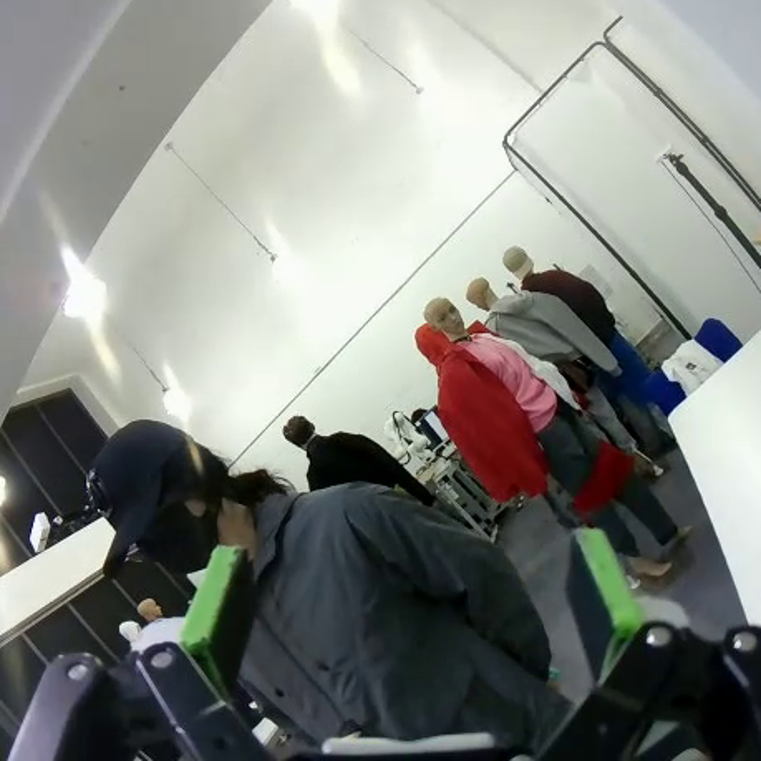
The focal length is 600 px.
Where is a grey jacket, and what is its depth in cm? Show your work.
Position in the image: (534, 320)
Edges: (499, 299), (617, 368)
Size in pixels = √((617 − 499)² + (368 − 299)²) = 137 px
Actual size ≈ 80.3 cm
Distance from the camera = focal length × actual size ÷ size in pixels = 600 × 80.3 ÷ 137 = 351.7 cm
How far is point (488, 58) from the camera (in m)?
4.756
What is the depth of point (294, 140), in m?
5.370
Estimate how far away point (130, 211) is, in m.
6.002
